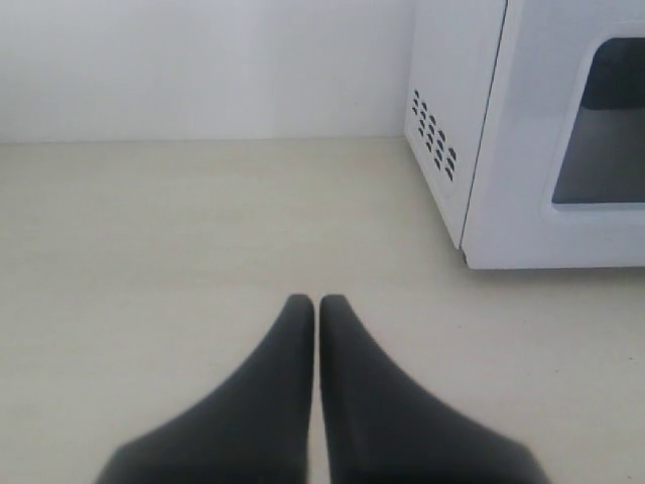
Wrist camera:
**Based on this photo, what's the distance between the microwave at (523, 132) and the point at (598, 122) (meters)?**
approximately 0.051 meters

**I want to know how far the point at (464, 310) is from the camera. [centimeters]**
approximately 39.9 centimeters

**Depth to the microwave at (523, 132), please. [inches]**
approximately 13.6 inches

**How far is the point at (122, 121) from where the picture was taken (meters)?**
approximately 0.642 meters

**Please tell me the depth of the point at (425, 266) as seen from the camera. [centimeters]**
approximately 44.6 centimeters

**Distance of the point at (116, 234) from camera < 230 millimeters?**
no

